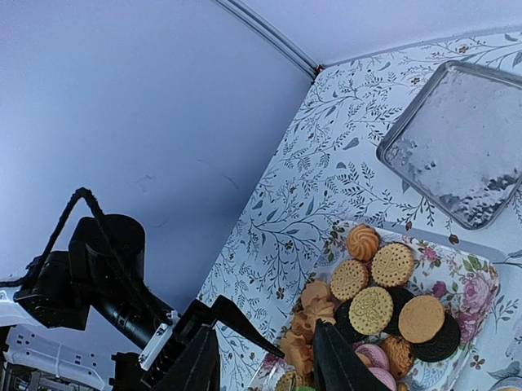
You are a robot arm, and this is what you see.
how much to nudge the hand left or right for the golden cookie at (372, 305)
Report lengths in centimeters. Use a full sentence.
The side-to-side move that centers the gripper on the golden cookie at (372, 305) is 10.4cm right.
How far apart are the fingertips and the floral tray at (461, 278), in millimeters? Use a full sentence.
From the fingertips, the distance to the floral tray at (461, 278) comes to 205mm.
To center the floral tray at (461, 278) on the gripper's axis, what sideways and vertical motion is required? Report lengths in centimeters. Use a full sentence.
To line the gripper up with the floral tray at (461, 278) in its own frame, it should move 17.7cm right and 6.5cm down.
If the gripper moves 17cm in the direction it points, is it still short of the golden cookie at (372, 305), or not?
no
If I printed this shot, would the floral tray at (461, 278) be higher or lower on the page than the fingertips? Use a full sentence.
The floral tray at (461, 278) is higher in the shot.
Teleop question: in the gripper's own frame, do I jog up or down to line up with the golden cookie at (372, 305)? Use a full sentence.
In the gripper's frame, the vertical direction toward the golden cookie at (372, 305) is down.
